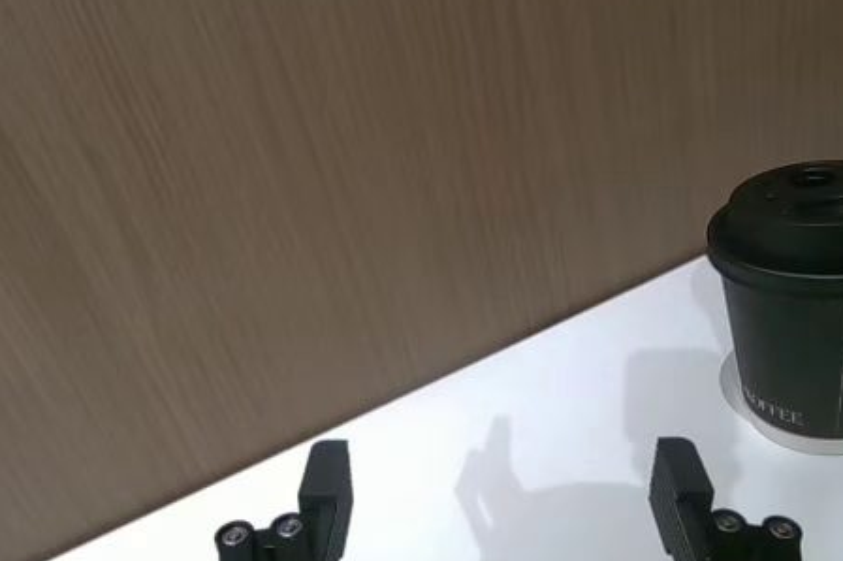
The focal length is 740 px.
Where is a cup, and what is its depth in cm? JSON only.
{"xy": [834, 309], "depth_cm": 26.4}
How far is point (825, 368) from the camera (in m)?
0.283
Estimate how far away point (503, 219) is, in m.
0.408
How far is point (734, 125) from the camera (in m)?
0.458
